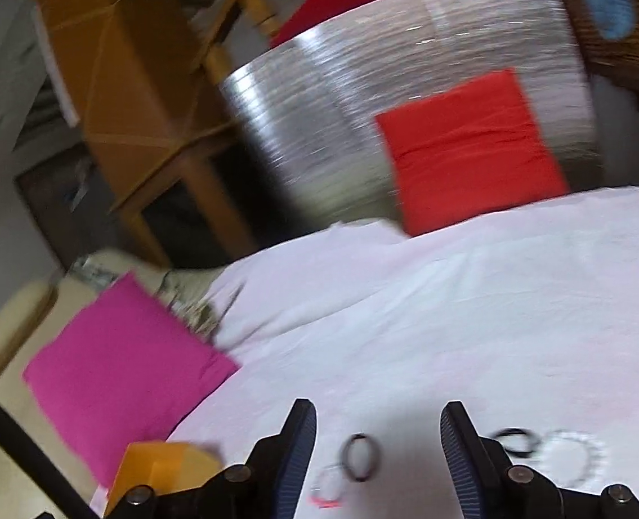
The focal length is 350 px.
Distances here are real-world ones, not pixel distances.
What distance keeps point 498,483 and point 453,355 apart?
32.9cm

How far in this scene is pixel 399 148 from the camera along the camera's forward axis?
846 millimetres

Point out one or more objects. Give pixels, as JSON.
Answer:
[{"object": "thin dark ring-shaped bangle", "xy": [362, 456]}]

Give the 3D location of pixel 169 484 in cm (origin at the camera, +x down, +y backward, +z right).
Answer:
(32.0, -40.6, -24.3)

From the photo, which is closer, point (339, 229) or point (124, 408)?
point (124, 408)

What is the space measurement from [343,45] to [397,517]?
996mm

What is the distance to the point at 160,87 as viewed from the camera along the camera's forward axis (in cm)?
85.3

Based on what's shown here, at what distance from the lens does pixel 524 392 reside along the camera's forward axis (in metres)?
0.274

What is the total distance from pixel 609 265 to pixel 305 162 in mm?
874

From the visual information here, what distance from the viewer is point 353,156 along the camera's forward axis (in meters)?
0.989

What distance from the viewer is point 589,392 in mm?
228

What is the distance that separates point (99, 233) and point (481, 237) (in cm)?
451.5

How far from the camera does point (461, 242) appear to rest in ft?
1.888

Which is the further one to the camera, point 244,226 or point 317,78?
point 244,226

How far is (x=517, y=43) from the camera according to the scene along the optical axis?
654 millimetres

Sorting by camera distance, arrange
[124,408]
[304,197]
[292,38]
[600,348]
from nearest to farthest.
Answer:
[600,348] → [124,408] → [292,38] → [304,197]

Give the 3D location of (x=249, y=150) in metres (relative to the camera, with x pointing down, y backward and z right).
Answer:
(-0.357, -1.080, -0.233)

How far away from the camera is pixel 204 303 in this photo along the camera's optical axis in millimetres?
693
